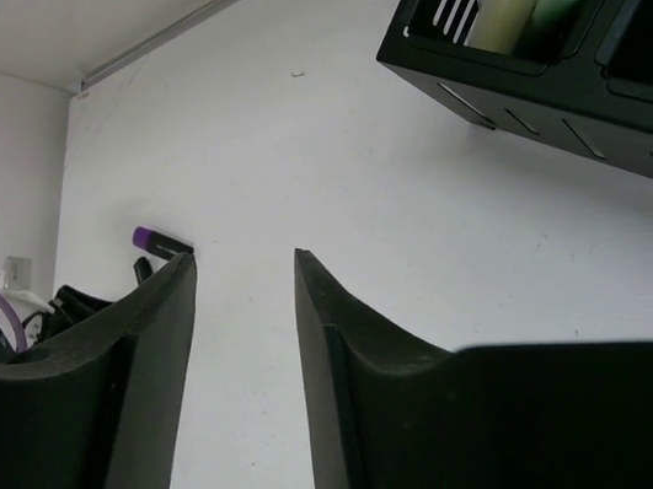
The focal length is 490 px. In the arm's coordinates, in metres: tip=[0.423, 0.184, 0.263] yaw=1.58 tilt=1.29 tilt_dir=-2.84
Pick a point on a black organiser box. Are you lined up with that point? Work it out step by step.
Black organiser box: at (581, 100)
Where the gripper would land, going straight down: (512, 301)
Error right in the image ~ 0.080 m
Error up in the image ~ 0.061 m
Image right, in the arm's axes = (cos(yaw), sin(yaw)) = (cos(1.58), sin(1.58)) = (-0.009, 1.000)
Image up, in the arm's axes = (-sin(yaw), cos(yaw)) = (-1.000, -0.009)
Move = error right * image right + error up * image up = 0.080 * (-0.009, 1.000) + 0.061 * (-1.000, -0.009) = (-0.062, 0.079) m
Goal = tip + move = (0.423, 0.184) + (-0.062, 0.079) = (0.361, 0.263) m
Distance to move = sqrt((-0.062)**2 + 0.079**2) = 0.100 m
Lined up (within 0.02 m)? 0.100 >= 0.02, so no
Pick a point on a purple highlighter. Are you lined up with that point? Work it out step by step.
Purple highlighter: at (151, 241)
Where the gripper would land, going straight down: (512, 301)
Error right in the image ~ -0.379 m
Error up in the image ~ 0.092 m
Image right, in the arm's axes = (cos(yaw), sin(yaw)) = (cos(1.58), sin(1.58)) = (-0.009, 1.000)
Image up, in the arm's axes = (-sin(yaw), cos(yaw)) = (-1.000, -0.009)
Move = error right * image right + error up * image up = -0.379 * (-0.009, 1.000) + 0.092 * (-1.000, -0.009) = (-0.089, -0.380) m
Goal = tip + move = (0.423, 0.184) + (-0.089, -0.380) = (0.334, -0.196) m
Distance to move = sqrt((-0.089)**2 + (-0.380)**2) = 0.390 m
Lined up (within 0.02 m)? 0.390 >= 0.02, so no
